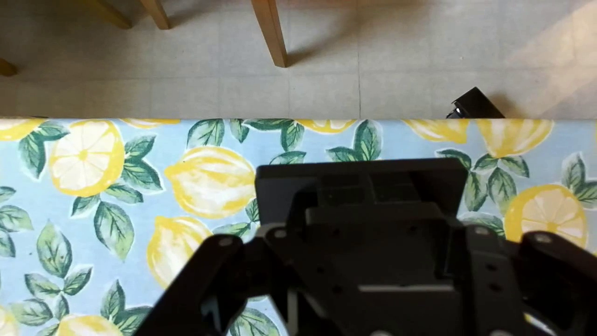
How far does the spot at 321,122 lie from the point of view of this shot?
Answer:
337 mm
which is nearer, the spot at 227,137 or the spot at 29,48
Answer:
the spot at 227,137
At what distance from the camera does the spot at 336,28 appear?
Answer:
1171 mm
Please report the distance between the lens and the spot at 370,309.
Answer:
77 mm
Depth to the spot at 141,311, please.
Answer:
319 mm
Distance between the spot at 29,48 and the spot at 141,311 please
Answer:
1333 mm
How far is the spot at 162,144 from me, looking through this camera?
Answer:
335 mm
